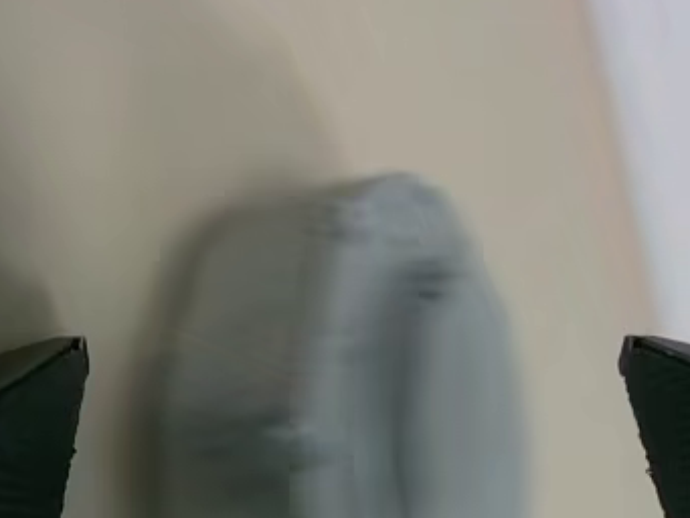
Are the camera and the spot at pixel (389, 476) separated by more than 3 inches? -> yes
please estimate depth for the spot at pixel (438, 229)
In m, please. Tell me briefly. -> From the lens, the spot at pixel (438, 229) is about 0.126 meters away.
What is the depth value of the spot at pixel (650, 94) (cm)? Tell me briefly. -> From the lens, the spot at pixel (650, 94) is about 45.4 centimeters away.
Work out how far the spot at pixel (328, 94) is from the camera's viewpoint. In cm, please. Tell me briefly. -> The camera is separated from the spot at pixel (328, 94) by 16.1 centimeters.
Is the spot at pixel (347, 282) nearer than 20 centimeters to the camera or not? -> yes
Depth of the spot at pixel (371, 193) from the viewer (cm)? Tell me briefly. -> The spot at pixel (371, 193) is at a depth of 11.1 centimeters.
